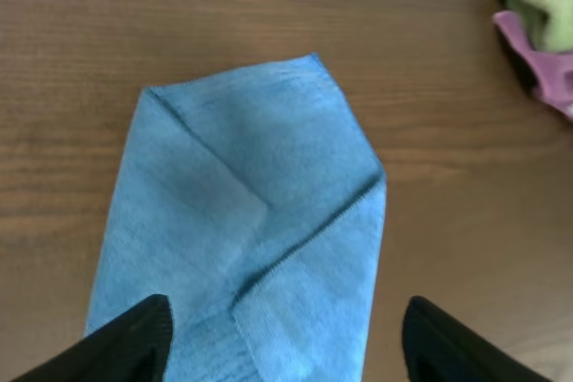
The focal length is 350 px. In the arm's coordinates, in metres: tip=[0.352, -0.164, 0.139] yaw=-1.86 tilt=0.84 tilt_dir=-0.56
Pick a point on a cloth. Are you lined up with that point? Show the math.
Cloth: at (243, 229)
Spot straight below the gripper: (216, 313)
Gap right in the picture ≈ 0.014 m
Gap up in the picture ≈ 0.058 m
Picture right, in the arm's axes = (cos(yaw), sin(yaw)) = (cos(-1.86), sin(-1.86)) = (-0.285, -0.958)
Picture up, in the arm's axes = (-sin(yaw), cos(yaw)) = (0.958, -0.285)
Move = gap right × picture right + gap up × picture up = 0.014 × (-0.285, -0.958) + 0.058 × (0.958, -0.285) = (0.052, -0.030) m
Goal = tip + move = (0.352, -0.164) + (0.052, -0.030) = (0.404, -0.194) m
Distance to move = √(0.052² + (-0.030)²) = 0.060 m
Lined up (within 0.02 m)? 0.060 ≥ 0.02, so no
